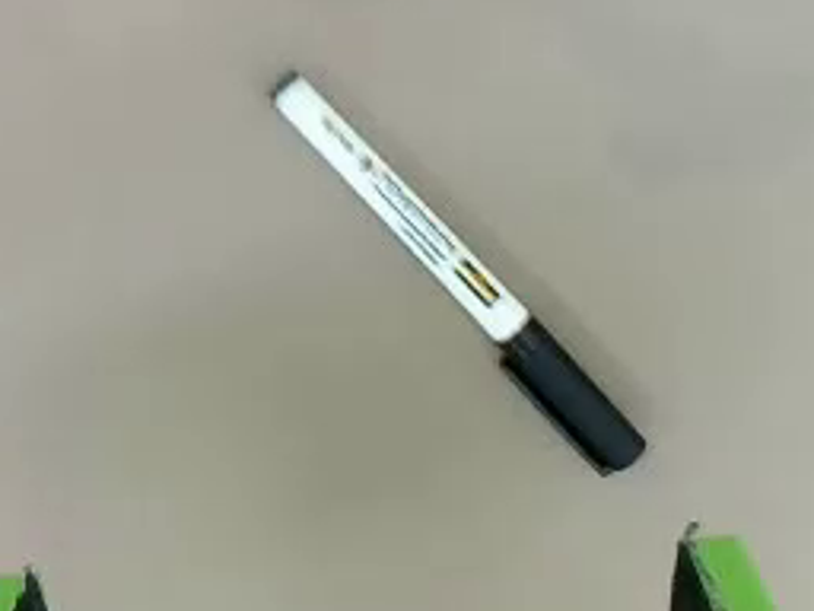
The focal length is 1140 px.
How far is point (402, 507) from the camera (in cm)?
31.8
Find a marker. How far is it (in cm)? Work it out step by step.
Location: (542, 367)
Opposite edges: (284, 81), (628, 464)
Apparent span = √((628 - 284)² + (464 - 81)²) = 515 px
Actual span ≈ 13.7 cm
Distance from the camera = focal length × actual span / apparent span = 1140 × 13.7 / 515 = 30.3 cm
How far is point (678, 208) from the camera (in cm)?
29.2
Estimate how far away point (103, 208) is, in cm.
30.6
